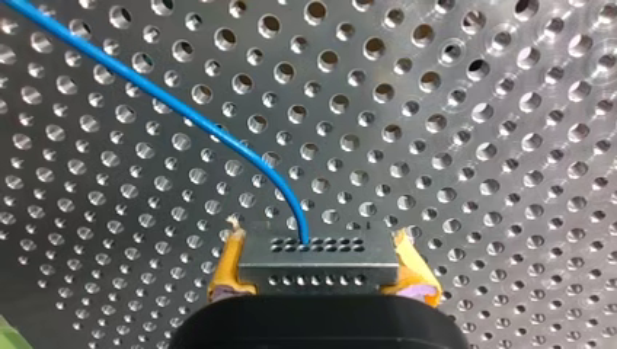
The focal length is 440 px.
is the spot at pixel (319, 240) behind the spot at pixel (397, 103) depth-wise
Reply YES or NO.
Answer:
NO
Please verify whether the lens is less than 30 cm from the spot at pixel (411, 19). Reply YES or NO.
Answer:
YES
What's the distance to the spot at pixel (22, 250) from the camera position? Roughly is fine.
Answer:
about 26 cm
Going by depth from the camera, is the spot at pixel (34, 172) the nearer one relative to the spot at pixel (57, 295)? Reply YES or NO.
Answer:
YES
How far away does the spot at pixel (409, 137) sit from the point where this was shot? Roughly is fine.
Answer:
about 21 cm
